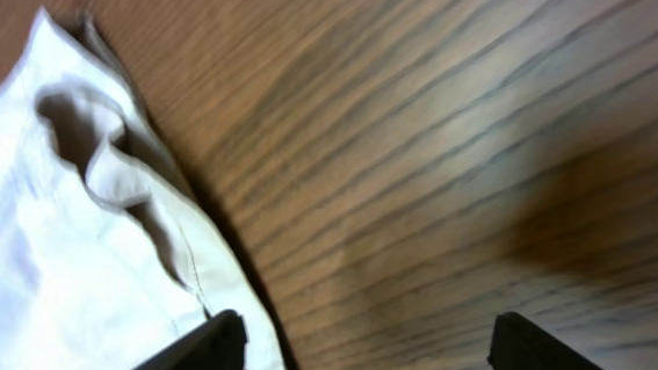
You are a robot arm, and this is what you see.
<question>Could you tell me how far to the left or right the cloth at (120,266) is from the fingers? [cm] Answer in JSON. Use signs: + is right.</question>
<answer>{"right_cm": -12}</answer>
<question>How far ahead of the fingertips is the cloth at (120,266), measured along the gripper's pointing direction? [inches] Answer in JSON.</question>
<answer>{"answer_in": 3}</answer>
